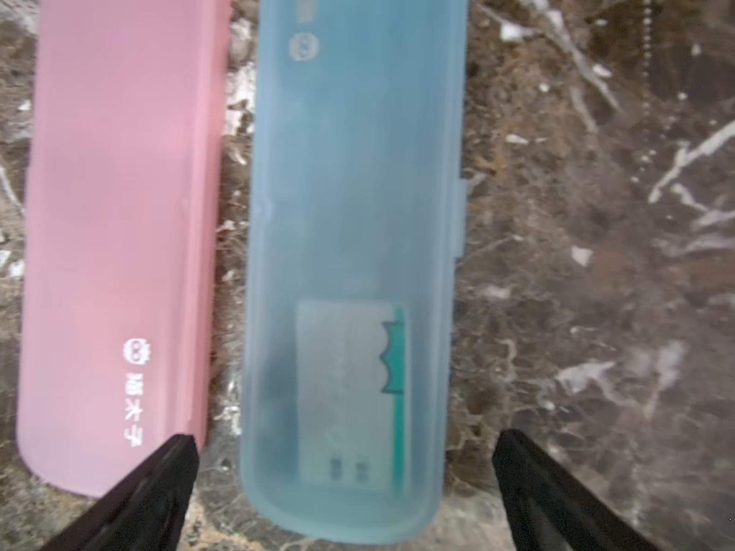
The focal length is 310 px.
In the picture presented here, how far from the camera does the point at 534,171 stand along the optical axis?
12.4 centimetres

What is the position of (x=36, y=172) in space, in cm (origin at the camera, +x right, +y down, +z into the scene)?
(-13.6, -3.9, 11.4)

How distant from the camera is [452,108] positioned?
0.11m

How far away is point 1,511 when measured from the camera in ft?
0.43

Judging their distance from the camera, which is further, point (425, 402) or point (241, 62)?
point (241, 62)

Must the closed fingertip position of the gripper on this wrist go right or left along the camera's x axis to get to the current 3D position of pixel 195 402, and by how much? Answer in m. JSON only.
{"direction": "left", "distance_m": 0.060}

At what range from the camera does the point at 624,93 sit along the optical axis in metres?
0.12

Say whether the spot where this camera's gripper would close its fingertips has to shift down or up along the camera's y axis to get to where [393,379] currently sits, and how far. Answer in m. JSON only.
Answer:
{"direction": "up", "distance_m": 0.018}

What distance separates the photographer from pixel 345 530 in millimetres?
110

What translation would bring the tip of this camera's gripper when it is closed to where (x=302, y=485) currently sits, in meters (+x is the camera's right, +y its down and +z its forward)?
(-0.016, 0.020, 0.016)

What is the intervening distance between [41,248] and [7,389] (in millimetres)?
75

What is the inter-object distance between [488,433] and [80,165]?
188 millimetres

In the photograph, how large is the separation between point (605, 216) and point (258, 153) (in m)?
0.13

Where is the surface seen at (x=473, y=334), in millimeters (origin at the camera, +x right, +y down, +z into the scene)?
(40, 21, 124)

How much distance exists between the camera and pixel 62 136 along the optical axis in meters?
0.11

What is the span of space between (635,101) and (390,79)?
91 mm

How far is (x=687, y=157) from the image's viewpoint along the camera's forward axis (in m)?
0.12

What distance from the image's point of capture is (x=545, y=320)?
124 mm

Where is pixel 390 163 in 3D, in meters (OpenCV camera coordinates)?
(0.007, -0.036, 0.108)

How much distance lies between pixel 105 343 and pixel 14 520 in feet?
0.36

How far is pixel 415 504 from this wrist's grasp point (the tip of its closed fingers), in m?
0.04

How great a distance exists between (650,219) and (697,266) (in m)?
0.02

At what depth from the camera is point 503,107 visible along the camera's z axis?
4.90 inches
